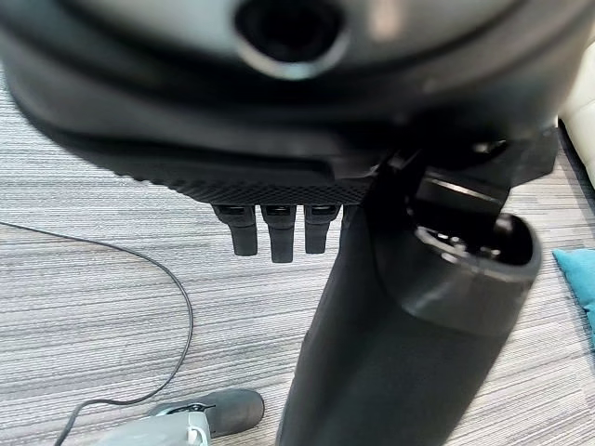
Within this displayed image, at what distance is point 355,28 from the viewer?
0.145 feet

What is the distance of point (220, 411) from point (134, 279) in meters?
0.293

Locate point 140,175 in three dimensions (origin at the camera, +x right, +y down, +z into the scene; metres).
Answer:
(-0.039, -0.013, 0.065)

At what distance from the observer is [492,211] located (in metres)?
0.069

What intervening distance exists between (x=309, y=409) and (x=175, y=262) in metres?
0.550

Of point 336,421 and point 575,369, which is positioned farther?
point 575,369

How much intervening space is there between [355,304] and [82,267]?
0.640 meters

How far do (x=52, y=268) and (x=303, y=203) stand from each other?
25.28 inches

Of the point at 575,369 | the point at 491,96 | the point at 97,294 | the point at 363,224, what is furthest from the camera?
the point at 575,369

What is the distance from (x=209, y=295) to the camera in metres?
0.570

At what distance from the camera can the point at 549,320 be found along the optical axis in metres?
0.813

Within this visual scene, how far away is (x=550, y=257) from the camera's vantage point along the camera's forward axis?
88.0 cm

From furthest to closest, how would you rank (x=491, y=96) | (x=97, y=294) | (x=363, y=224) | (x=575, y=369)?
(x=575, y=369)
(x=97, y=294)
(x=363, y=224)
(x=491, y=96)

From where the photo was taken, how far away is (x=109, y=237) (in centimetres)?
55.5

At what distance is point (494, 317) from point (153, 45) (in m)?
0.082

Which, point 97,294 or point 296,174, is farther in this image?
point 97,294

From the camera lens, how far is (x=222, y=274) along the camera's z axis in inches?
23.05

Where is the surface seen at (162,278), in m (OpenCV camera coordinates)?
(-0.294, 0.088, 0.559)

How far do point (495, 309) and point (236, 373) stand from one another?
577 mm

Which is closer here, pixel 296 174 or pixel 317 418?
pixel 296 174

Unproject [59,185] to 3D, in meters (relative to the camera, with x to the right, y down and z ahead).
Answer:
(-0.497, -0.096, 0.555)

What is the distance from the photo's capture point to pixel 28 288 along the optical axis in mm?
502

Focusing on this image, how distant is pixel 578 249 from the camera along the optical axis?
36.62 inches
